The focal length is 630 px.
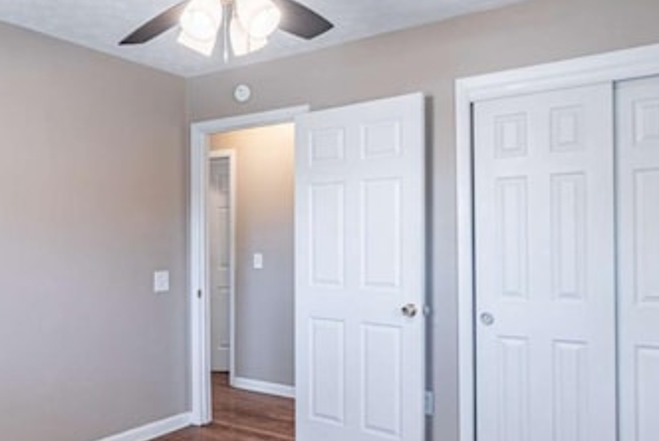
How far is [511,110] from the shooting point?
3385 mm

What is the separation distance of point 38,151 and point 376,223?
188 centimetres

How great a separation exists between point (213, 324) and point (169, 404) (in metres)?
1.92

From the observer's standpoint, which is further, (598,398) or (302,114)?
(302,114)

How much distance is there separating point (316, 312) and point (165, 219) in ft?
4.04

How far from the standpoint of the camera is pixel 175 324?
4.21m

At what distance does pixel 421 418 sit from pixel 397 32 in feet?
6.73

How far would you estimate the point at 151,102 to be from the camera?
13.5ft

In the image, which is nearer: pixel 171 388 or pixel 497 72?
pixel 497 72

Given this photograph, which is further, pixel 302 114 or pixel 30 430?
pixel 302 114

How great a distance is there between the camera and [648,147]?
3131 mm

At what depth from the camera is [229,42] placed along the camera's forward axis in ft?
7.82

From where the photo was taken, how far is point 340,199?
369 centimetres

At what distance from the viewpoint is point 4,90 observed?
3.13 meters

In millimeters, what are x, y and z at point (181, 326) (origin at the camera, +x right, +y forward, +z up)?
(-1033, 4264, -739)

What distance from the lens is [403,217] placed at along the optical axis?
348cm

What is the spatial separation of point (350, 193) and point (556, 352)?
4.33 ft

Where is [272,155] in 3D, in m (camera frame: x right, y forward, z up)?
(-0.51, 5.56, 0.54)

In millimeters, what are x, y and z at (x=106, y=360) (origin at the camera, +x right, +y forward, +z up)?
(-1363, 3637, -851)

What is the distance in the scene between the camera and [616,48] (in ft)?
10.4

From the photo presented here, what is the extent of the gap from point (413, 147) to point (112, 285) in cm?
192
